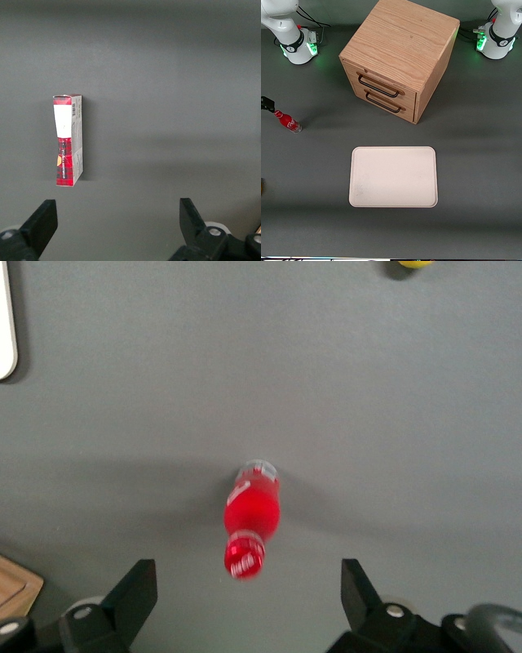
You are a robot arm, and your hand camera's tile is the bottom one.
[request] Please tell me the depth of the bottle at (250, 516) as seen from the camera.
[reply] 0.242 m
